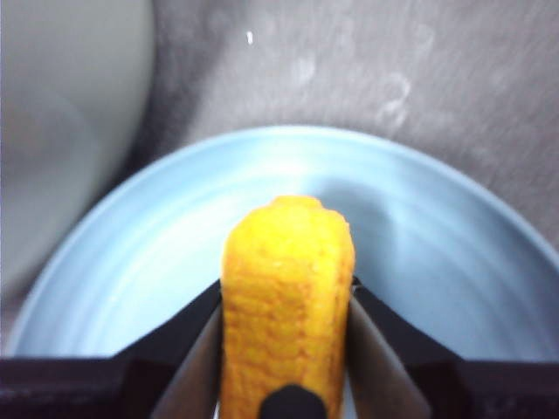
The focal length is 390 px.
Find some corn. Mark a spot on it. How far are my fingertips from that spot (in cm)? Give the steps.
Where the fingertips would meet: at (286, 284), depth ≈ 13.4 cm
Corn: at (290, 253), depth ≈ 10.1 cm
Ahead = object depth - fingertip depth = 10.1 - 13.4 = -3.3 cm
Right of the fingertips ≈ 0.1 cm
Down from the fingertips ≈ -1.4 cm
Distance = sqrt(ahead^2 + right^2 + down^2) = sqrt((-3.3)^2 + 0.1^2 + (-1.4)^2) = 3.6 cm
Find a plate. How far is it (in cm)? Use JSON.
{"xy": [452, 259], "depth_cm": 12.9}
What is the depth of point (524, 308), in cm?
11.6
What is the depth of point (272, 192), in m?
0.153
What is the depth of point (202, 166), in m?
0.153
